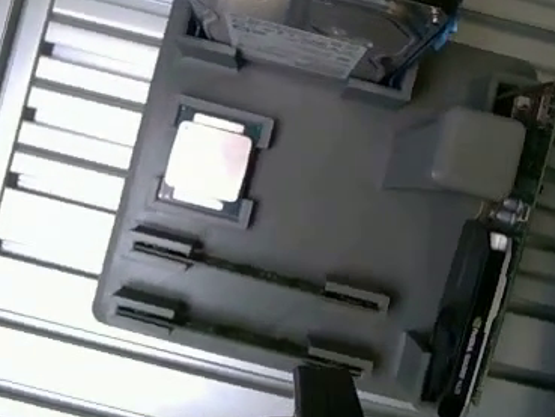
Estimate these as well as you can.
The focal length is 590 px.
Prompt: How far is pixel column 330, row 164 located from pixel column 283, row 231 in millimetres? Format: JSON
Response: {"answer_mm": 46}

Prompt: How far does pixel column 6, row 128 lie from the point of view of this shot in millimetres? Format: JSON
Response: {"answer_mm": 348}

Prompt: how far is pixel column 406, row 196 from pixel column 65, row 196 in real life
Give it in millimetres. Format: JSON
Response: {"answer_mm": 201}

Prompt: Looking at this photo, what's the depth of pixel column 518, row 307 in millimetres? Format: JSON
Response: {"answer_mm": 357}

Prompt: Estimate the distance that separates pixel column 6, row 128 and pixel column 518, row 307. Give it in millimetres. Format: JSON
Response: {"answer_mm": 323}

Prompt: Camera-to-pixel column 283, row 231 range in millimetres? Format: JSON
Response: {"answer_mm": 342}

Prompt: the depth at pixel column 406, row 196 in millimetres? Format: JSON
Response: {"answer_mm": 343}

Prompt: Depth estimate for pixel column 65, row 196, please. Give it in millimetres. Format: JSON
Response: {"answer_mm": 351}

